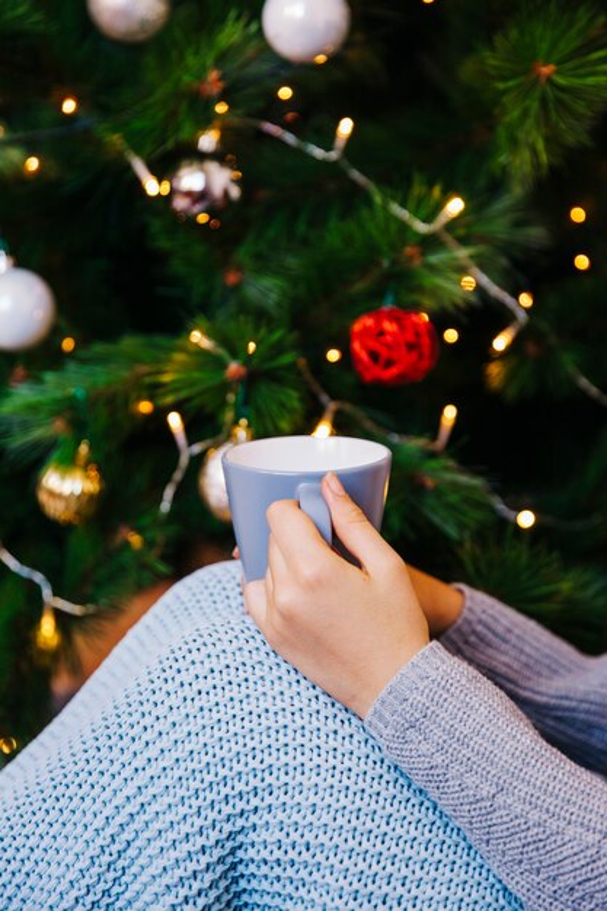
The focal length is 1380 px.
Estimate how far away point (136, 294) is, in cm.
140.4
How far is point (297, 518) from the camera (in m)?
0.735
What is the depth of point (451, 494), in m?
1.051
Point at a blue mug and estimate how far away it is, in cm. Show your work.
Location: (300, 485)
Endpoints: (230, 508), (390, 456)
Apparent span = √((390 − 230)² + (508 − 456)²) = 168 px
Actual span ≈ 9.3 cm
Distance = focal length × actual span / apparent span = 1380 × 9.3 / 168 = 76.4 cm
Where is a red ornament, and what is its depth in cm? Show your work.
Location: (393, 347)
Endpoints: (350, 345), (437, 347)
Apparent span = √((437 − 350)² + (347 − 345)²) = 87 px
Actual span ≈ 6.3 cm
Distance = focal length × actual span / apparent span = 1380 × 6.3 / 87 = 99.9 cm
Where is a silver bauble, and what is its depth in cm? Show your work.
Location: (203, 188)
Endpoints: (171, 194), (235, 181)
Apparent span = √((235 − 171)² + (194 − 181)²) = 65 px
Actual span ≈ 5.0 cm
Distance = focal length × actual span / apparent span = 1380 × 5.0 / 65 = 106.2 cm
